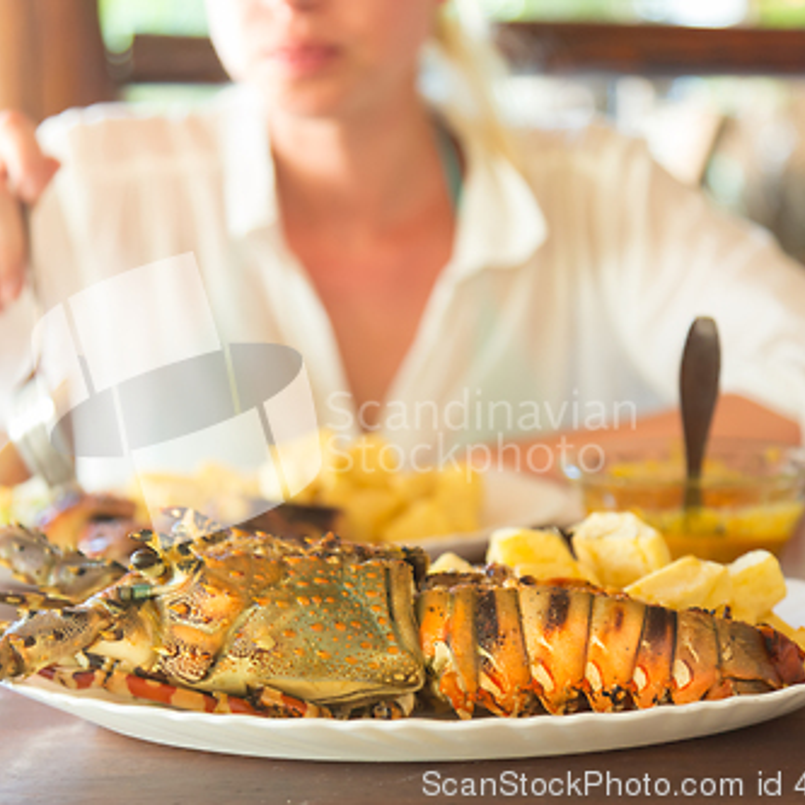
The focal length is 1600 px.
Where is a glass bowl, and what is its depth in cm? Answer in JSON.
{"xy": [726, 487], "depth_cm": 84.8}
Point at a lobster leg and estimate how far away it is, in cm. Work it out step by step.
Location: (187, 695)
Edge pixels: (39, 673), (332, 716)
Span in the image = √((332 − 39)² + (716 − 673)²) = 296 px
Physical span ≈ 11.5 cm
Distance from the camera = focal length × physical span / span in the image = 1600 × 11.5 / 296 = 62.2 cm
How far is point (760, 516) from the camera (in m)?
0.85
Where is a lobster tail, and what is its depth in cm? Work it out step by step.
Location: (583, 651)
Edge pixels: (424, 636), (801, 665)
Span in the image = √((801 − 424)² + (665 − 636)²) = 378 px
Physical span ≈ 14.5 cm
Distance from the camera = focal length × physical span / span in the image = 1600 × 14.5 / 378 = 61.4 cm
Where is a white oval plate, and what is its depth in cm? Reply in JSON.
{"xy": [513, 733], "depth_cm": 57.6}
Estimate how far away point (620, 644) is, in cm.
61.1
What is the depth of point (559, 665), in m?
0.61
